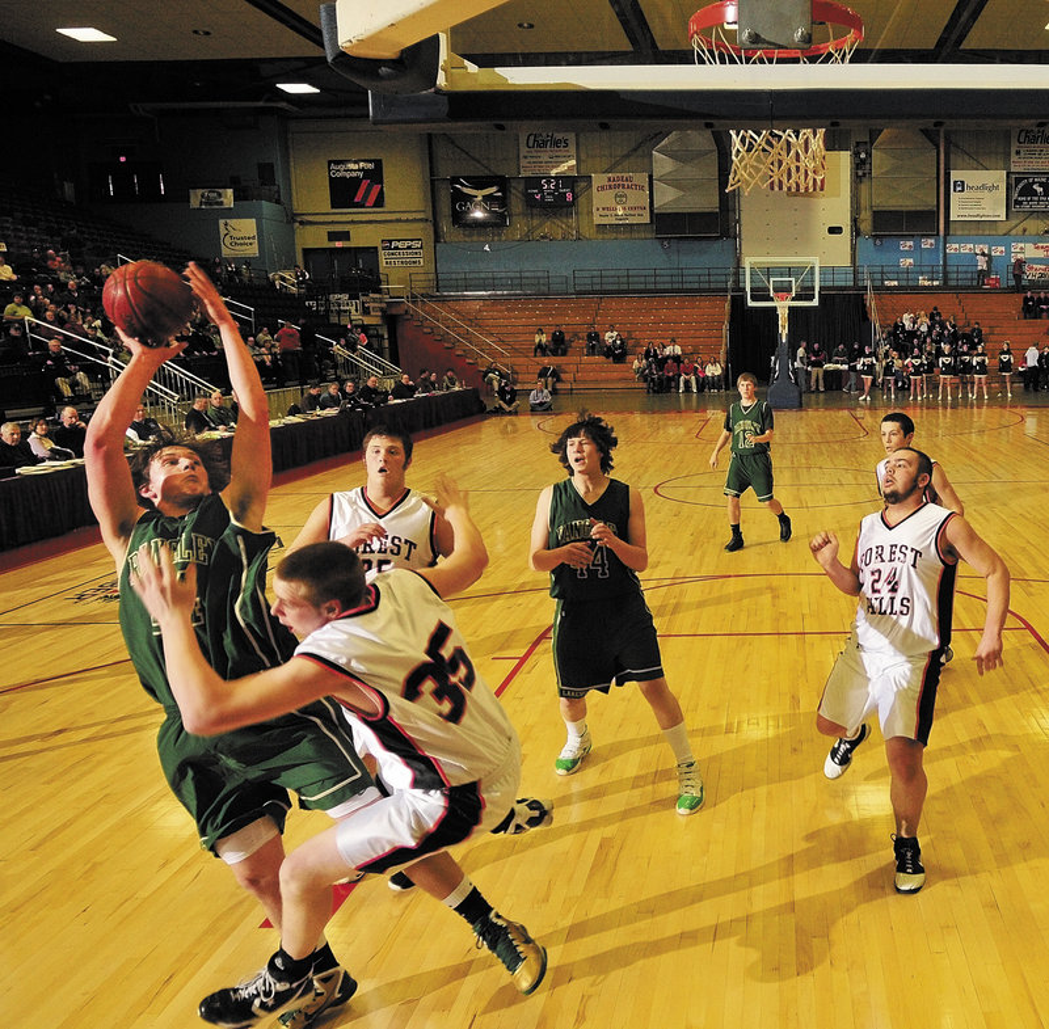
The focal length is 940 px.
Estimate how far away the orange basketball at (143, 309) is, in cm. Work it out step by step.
Opposite edges: (102, 304), (195, 304)
Actual size ≈ 25.5 cm
Apparent size = 195 - 102 = 93 px
Distance = focal length * actual size / apparent size = 940 * 25.5 / 93 = 257.7 cm
